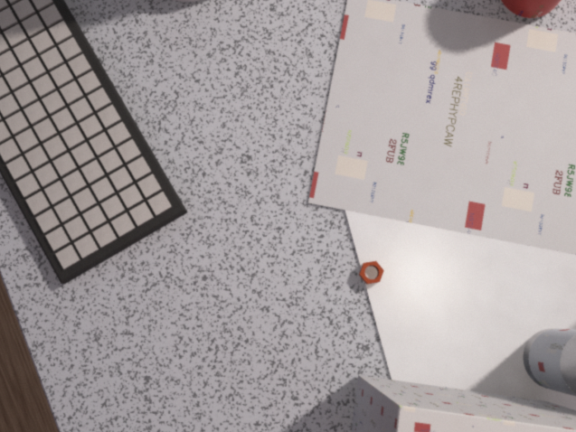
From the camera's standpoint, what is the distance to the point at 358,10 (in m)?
0.694

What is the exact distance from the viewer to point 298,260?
26.09 inches

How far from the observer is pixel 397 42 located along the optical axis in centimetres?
69.0

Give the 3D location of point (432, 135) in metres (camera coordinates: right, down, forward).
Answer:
(0.135, -0.076, 0.677)

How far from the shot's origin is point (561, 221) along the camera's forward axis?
667mm

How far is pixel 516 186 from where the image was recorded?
671mm

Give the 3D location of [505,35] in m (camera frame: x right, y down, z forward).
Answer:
(0.207, -0.172, 0.692)

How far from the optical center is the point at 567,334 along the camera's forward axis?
0.582 metres

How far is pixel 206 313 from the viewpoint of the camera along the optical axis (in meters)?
0.655

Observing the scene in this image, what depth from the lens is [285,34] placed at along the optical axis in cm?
69.3

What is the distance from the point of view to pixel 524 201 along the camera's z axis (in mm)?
669

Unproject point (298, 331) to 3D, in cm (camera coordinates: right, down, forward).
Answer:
(1.0, 10.4, 65.4)
